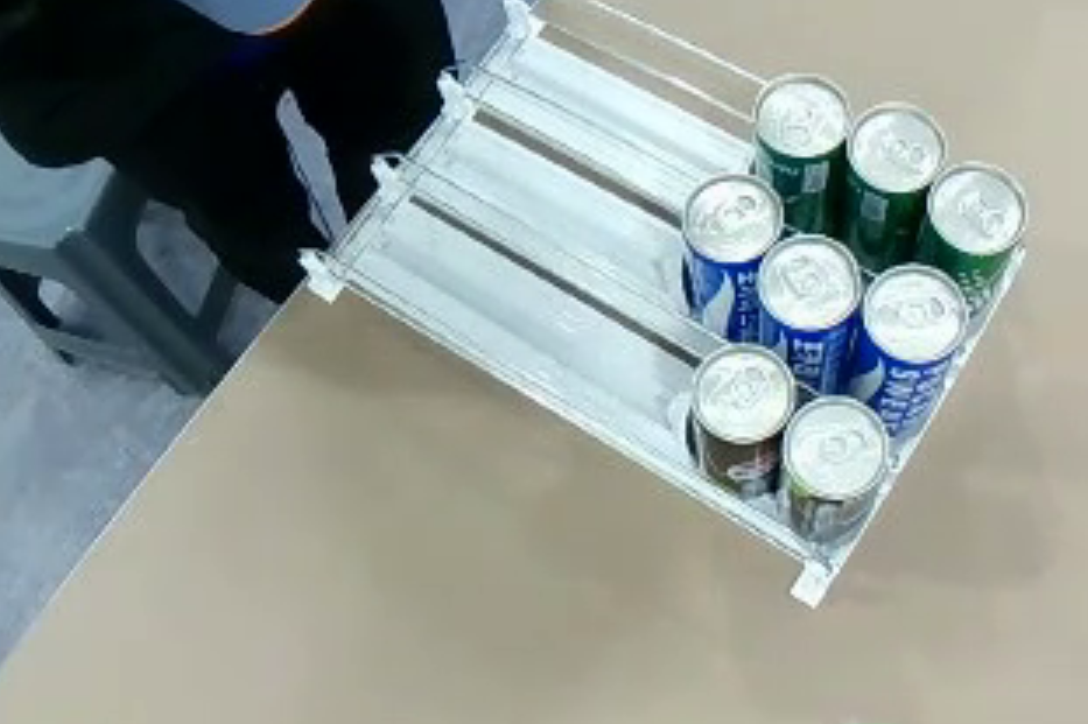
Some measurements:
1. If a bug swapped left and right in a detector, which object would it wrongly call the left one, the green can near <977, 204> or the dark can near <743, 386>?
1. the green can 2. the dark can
1. the green can
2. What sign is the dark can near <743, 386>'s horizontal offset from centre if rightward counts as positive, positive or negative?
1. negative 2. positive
2. positive
